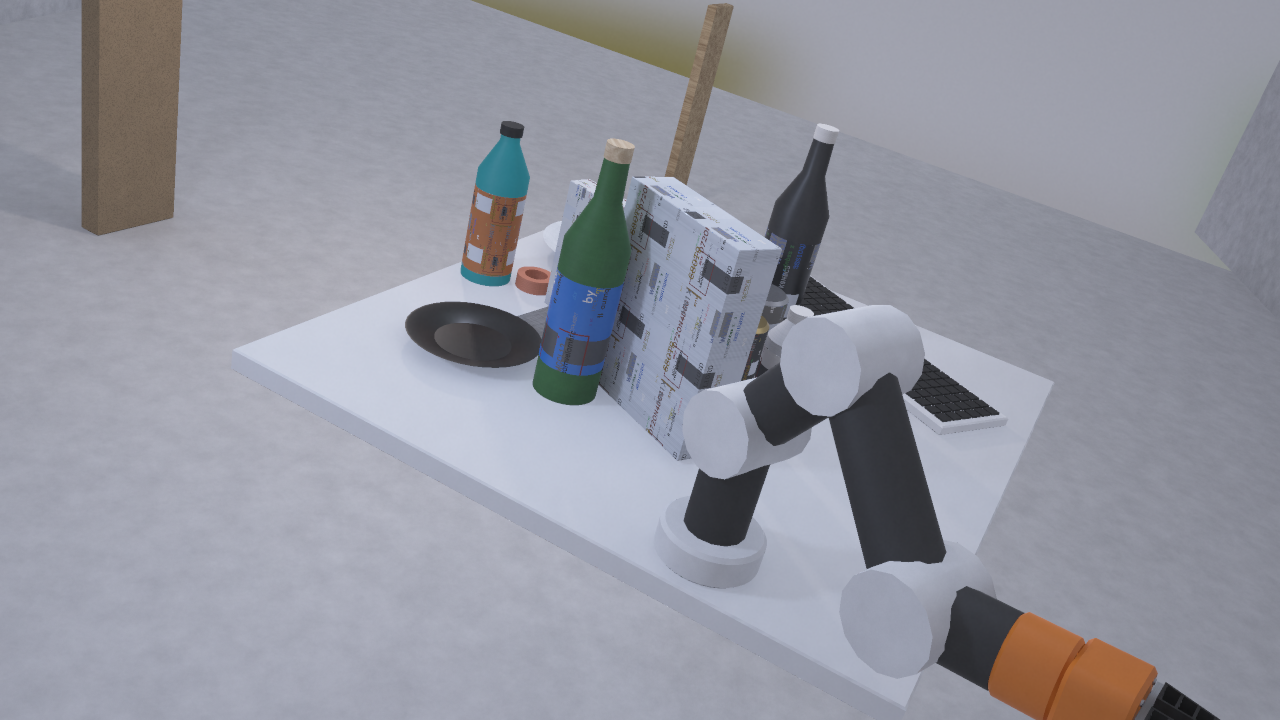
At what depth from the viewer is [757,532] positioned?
1047 mm

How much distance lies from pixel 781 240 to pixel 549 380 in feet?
1.35

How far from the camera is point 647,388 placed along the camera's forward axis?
1.22 meters

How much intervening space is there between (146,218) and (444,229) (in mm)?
856

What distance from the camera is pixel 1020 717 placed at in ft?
6.57

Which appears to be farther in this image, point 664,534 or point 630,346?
point 630,346

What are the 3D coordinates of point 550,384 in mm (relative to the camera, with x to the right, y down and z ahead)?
(-102, 28, 1240)

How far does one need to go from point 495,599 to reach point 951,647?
1293mm

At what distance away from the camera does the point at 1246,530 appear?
2.87m

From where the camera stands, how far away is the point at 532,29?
6345 millimetres

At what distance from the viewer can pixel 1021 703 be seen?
75.0 centimetres

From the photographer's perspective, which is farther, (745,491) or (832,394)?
(745,491)

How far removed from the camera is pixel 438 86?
15.800 ft

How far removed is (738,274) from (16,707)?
3.959 ft

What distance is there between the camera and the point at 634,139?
4.80 meters

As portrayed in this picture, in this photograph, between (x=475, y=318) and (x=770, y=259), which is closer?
(x=770, y=259)

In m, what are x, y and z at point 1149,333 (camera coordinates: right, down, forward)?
(1.916, -0.100, 4.100)
